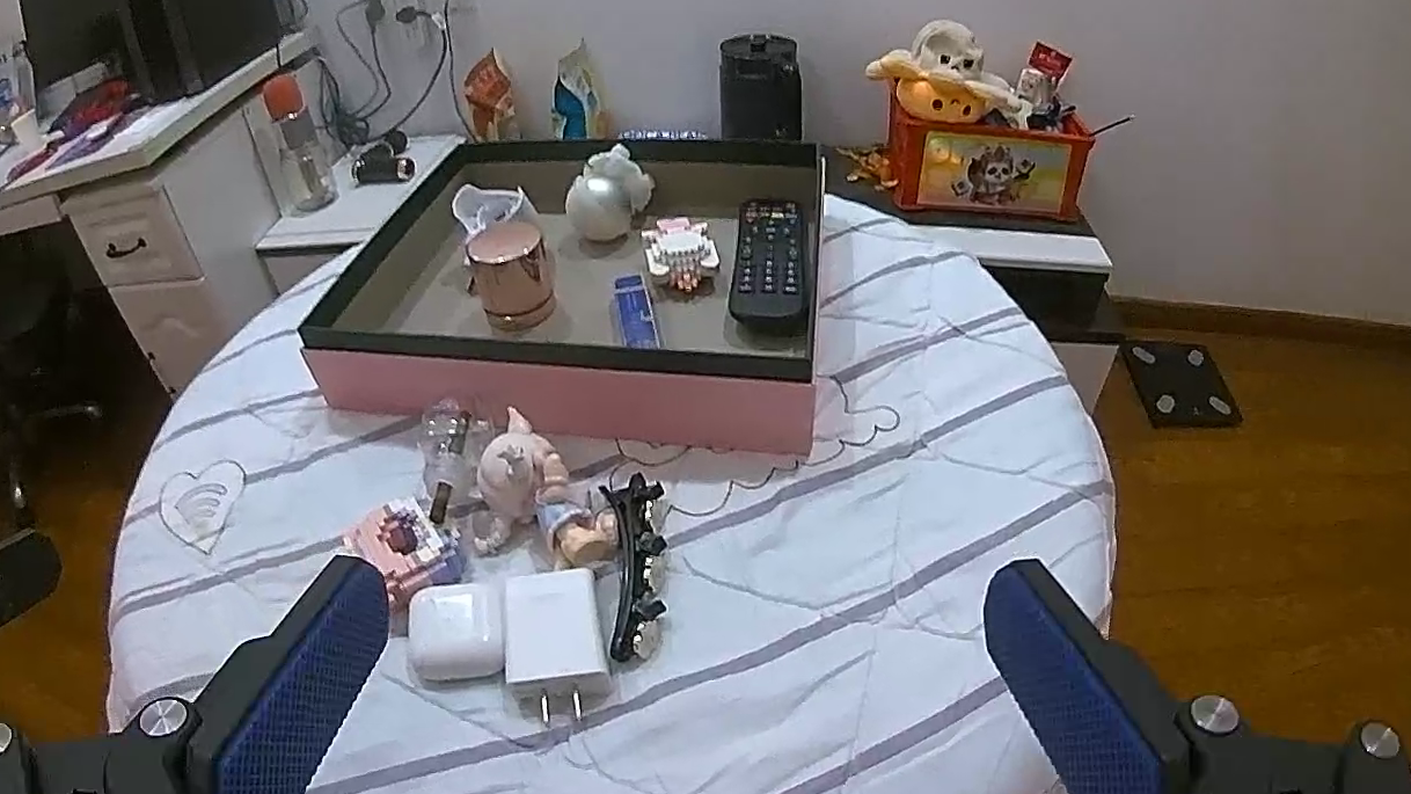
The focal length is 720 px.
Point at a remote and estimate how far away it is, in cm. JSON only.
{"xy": [772, 266], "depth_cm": 43.6}
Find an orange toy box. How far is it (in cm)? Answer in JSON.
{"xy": [986, 155], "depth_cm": 103.6}
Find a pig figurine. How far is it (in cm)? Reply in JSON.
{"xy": [523, 474], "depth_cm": 30.7}
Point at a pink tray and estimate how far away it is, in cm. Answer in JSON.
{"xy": [569, 393], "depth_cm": 35.0}
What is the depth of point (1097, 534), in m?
0.29
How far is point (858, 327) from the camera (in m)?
0.41
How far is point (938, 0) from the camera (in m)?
1.09
